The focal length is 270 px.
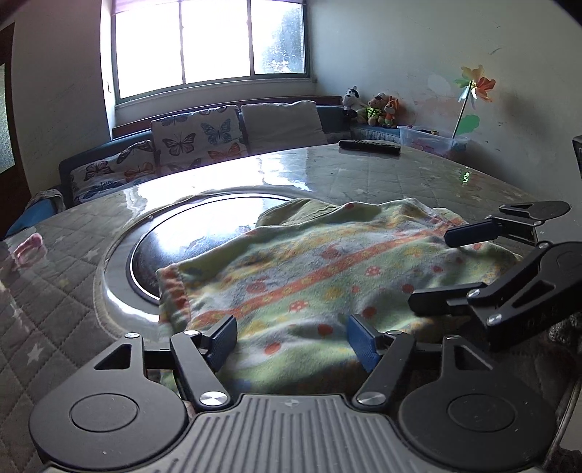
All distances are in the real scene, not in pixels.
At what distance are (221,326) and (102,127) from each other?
2.05 meters

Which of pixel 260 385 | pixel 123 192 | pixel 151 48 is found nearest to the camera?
pixel 260 385

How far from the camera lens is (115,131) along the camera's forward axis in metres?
1.60

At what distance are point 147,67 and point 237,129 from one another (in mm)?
1391

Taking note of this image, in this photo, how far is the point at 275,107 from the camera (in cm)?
175.0

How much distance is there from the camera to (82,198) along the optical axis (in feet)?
4.05

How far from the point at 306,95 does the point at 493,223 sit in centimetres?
296.6

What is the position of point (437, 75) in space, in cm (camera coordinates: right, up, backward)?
(100.0, 125.2, -136.8)

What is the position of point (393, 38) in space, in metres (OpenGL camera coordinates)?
(0.786, 1.713, -1.509)

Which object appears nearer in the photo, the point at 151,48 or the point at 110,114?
the point at 110,114

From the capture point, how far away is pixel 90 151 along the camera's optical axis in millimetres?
1332

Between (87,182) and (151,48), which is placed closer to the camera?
(87,182)

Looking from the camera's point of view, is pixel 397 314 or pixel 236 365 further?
pixel 397 314

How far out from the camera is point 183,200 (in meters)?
0.40

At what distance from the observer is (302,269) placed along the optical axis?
0.684 ft

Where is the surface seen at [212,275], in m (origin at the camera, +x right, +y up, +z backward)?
(-0.067, -0.017, -0.218)

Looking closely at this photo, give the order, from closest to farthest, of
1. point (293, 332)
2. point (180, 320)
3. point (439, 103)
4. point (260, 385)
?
1. point (260, 385)
2. point (293, 332)
3. point (180, 320)
4. point (439, 103)

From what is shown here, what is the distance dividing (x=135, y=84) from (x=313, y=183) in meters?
2.60

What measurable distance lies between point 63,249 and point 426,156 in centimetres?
80.4

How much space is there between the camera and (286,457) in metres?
0.04

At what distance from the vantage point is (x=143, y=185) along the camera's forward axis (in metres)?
0.50

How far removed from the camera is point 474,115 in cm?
112.8

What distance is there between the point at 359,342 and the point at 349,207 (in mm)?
185
